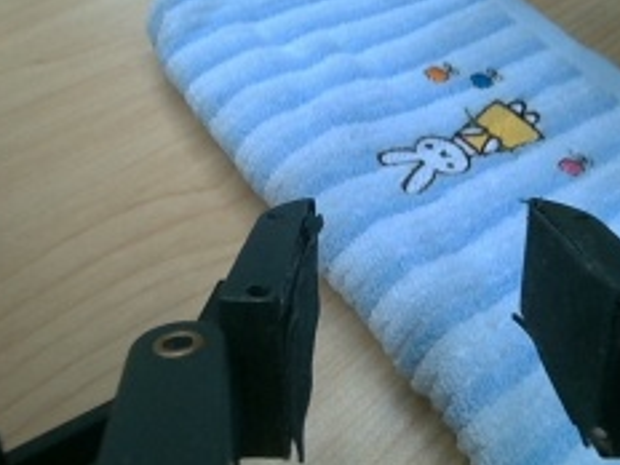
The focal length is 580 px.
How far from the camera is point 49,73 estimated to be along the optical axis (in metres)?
0.245

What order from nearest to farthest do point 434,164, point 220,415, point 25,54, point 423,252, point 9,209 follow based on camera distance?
point 220,415 < point 423,252 < point 434,164 < point 9,209 < point 25,54

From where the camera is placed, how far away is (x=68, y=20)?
0.269 m

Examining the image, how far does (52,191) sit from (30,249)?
0.024 m

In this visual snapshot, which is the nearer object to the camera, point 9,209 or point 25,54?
point 9,209

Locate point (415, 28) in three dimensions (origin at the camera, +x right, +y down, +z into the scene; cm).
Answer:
(4.2, -8.0, 22.2)

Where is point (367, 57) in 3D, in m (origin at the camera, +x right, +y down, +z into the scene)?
(0.022, -0.065, 0.212)

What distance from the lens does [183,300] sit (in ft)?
0.578

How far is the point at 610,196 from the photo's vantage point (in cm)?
17.0

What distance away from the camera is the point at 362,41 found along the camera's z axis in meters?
0.219

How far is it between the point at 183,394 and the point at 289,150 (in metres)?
0.126

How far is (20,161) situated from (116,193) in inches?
1.64

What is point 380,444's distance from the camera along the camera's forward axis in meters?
0.146

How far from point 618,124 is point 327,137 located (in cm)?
9.9

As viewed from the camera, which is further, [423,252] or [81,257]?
[81,257]

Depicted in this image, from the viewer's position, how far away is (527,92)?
19.8cm

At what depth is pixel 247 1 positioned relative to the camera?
23.1 centimetres

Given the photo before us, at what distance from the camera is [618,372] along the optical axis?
0.232 ft

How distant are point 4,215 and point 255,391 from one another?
0.158m

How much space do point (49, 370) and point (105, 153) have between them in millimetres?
82

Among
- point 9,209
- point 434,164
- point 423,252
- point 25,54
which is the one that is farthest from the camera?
point 25,54

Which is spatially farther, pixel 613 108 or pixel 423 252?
pixel 613 108

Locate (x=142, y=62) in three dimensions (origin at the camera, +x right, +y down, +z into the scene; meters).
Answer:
(-0.069, -0.071, 0.246)
